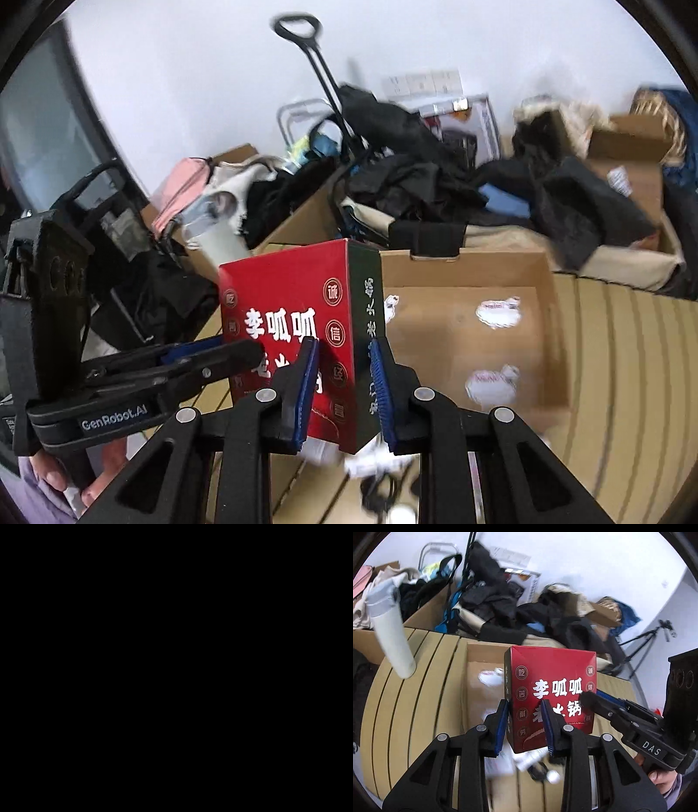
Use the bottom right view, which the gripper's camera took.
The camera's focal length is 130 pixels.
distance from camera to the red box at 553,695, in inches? It's roughly 4.9 in from the lens.
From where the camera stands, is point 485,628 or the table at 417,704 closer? I'd say the table at 417,704.
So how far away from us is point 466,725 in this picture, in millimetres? 221 mm, roughly.
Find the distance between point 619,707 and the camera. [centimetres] Around 10.5 cm.
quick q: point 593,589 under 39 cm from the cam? No.
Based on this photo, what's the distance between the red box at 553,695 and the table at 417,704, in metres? Roughly 0.276 m.
